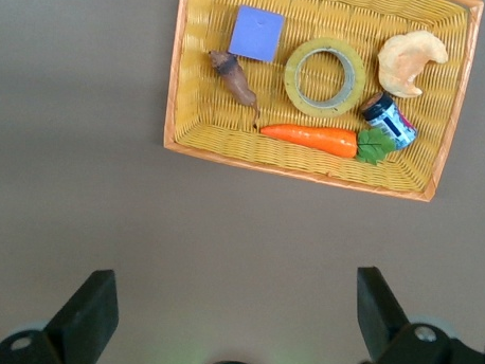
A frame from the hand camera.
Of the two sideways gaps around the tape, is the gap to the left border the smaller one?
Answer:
No
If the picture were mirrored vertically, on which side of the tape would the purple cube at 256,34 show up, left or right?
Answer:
Left
